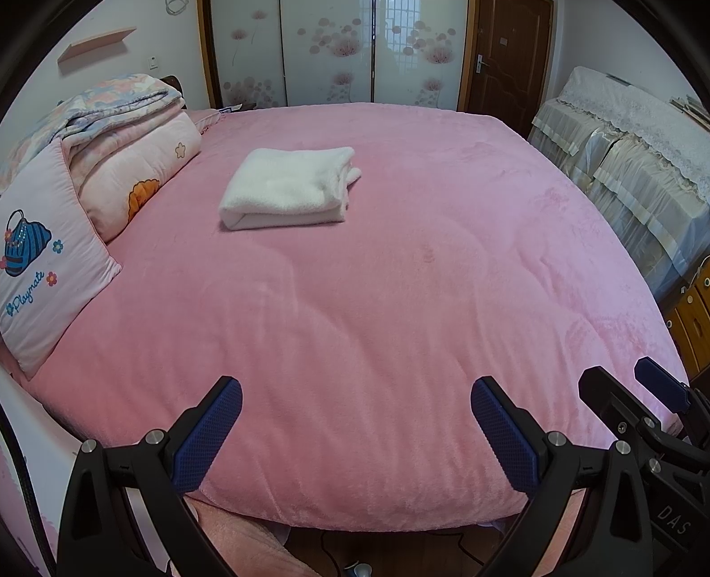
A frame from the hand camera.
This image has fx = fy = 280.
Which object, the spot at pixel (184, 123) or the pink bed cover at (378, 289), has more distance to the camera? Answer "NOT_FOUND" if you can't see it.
the spot at pixel (184, 123)
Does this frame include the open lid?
no
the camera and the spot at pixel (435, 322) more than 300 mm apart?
yes
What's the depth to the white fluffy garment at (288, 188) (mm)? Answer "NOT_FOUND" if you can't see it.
582 mm
